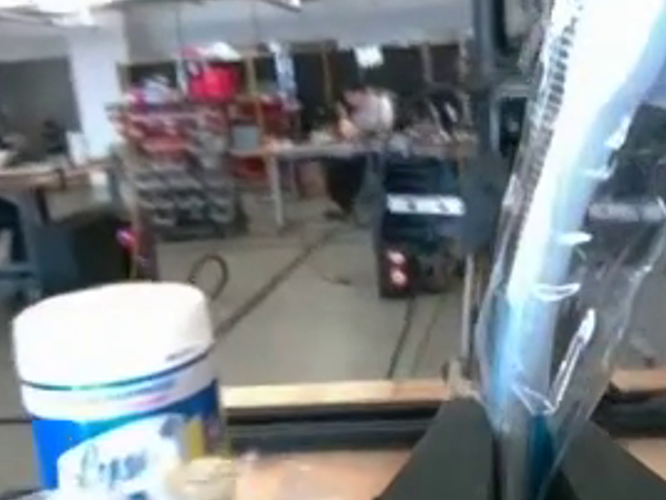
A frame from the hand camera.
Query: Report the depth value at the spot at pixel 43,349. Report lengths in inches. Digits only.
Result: 17.6
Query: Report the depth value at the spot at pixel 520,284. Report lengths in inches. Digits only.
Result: 3.4
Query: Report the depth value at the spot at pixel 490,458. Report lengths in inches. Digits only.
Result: 3.4
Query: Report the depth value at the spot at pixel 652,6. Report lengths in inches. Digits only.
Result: 2.9
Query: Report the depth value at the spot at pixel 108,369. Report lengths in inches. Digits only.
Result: 17.4
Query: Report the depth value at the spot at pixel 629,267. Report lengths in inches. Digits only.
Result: 3.3
